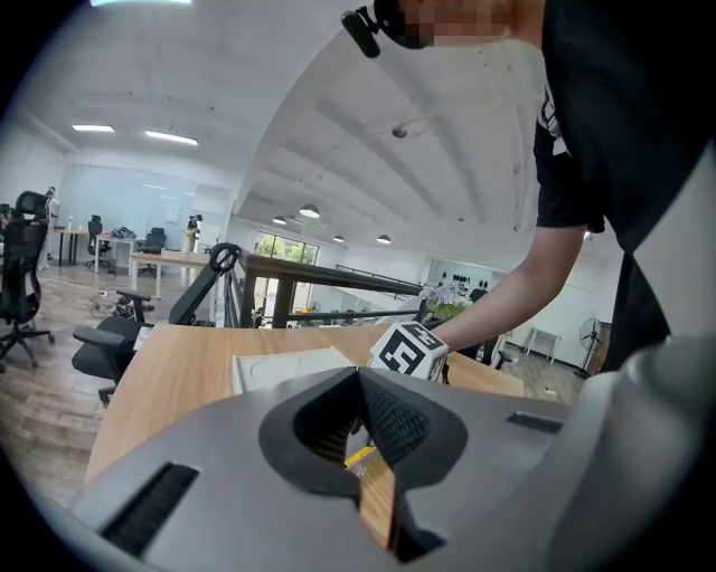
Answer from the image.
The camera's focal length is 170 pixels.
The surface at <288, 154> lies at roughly 331 centimetres from the camera.
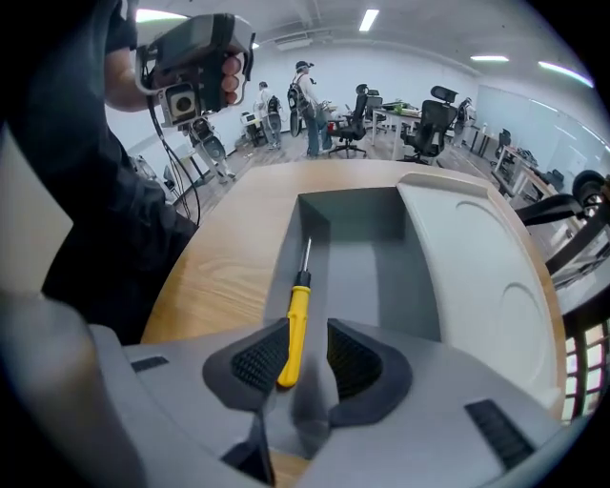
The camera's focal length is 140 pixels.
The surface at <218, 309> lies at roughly 16 centimetres from the camera.
